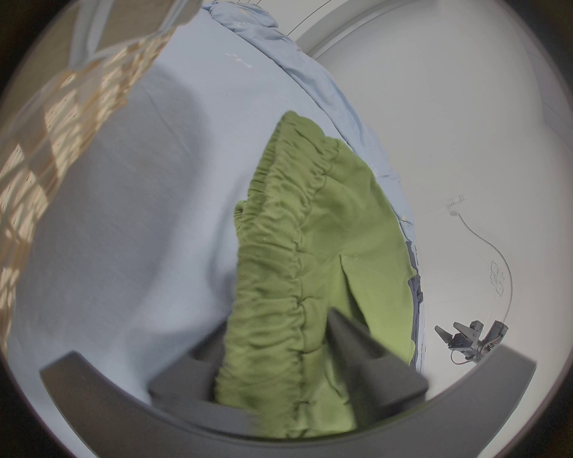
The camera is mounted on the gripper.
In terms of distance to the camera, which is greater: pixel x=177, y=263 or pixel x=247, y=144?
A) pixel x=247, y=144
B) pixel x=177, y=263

A)

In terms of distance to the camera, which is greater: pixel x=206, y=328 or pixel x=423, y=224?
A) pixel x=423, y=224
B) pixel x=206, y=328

A)

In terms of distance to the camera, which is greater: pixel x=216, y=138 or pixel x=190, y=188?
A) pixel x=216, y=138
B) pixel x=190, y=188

A)

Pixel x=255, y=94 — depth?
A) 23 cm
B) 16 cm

B)

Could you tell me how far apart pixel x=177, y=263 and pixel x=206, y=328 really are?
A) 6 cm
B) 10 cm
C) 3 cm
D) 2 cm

C)

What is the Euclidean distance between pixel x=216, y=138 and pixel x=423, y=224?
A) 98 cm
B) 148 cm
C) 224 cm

B)

